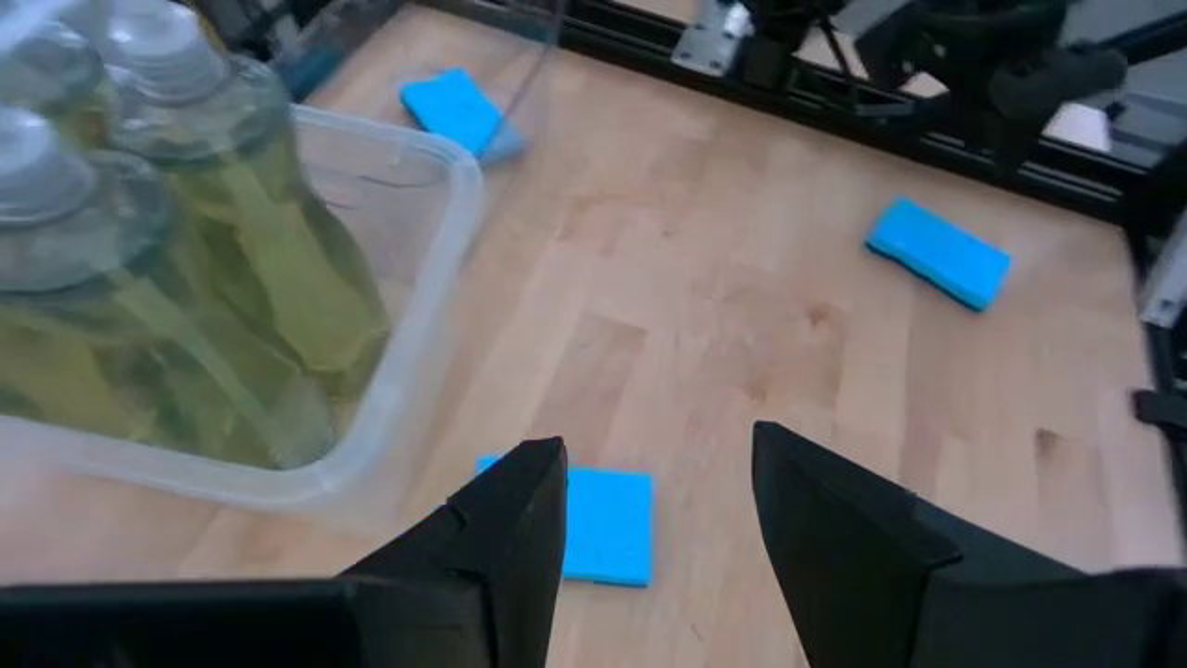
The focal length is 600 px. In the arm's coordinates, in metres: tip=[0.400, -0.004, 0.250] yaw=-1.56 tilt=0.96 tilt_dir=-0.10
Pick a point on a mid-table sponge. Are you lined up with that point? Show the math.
Mid-table sponge: pixel (594, 524)
Spot straight below the gripper: (550, 645)
Offset right in the image ≈ 0.021 m
Offset up in the image ≈ 0.060 m
Image right, in the arm's axes = (cos(yaw), sin(yaw)) = (cos(-1.56), sin(-1.56)) = (0.011, -1.000)
Image up, in the arm's axes = (-sin(yaw), cos(yaw)) = (1.000, 0.011)
Move = offset right · image right + offset up · image up = 0.021 · (0.011, -1.000) + 0.060 · (1.000, 0.011) = (0.060, -0.020) m
Goal = tip + move = (0.400, -0.004) + (0.060, -0.020) = (0.460, -0.024) m
Length of the move = √(0.060² + (-0.020)²) = 0.063 m
Lined up (within 0.02 m)? 0.063 ≥ 0.02, so no
